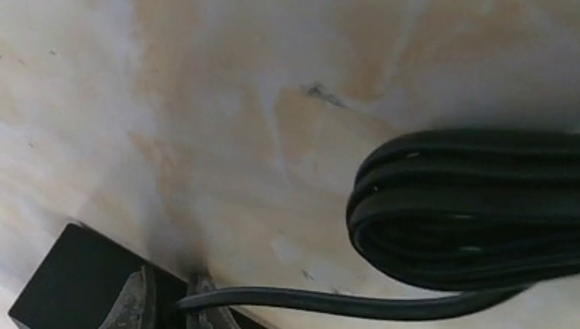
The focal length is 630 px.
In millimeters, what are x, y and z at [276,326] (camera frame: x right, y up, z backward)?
(-4, -39, -150)

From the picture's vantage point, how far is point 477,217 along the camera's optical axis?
0.241ft

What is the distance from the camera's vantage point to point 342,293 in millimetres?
119

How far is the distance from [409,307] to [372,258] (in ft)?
0.081

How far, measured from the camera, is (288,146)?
0.091 m

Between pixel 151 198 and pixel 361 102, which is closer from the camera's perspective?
pixel 361 102

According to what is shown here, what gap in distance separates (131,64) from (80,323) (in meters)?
0.077

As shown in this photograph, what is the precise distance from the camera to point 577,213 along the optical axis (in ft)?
0.216

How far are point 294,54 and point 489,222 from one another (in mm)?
30

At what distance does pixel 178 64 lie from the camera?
0.088 meters

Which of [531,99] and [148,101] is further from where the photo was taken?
[148,101]

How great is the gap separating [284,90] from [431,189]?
0.022 meters

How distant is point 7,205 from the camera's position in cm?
17.4

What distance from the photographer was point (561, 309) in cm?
9.3

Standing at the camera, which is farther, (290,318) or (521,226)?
(290,318)

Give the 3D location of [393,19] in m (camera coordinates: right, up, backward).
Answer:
(0.010, 0.015, -0.067)

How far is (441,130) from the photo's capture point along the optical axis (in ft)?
0.249

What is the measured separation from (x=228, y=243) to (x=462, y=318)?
4.5 cm

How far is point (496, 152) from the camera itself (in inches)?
2.81

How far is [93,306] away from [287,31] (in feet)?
0.321

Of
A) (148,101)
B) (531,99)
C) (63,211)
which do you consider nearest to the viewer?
(531,99)

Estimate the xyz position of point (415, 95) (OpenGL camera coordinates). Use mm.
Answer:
(14, 8, -74)

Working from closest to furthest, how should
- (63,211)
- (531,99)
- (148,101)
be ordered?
(531,99) < (148,101) < (63,211)
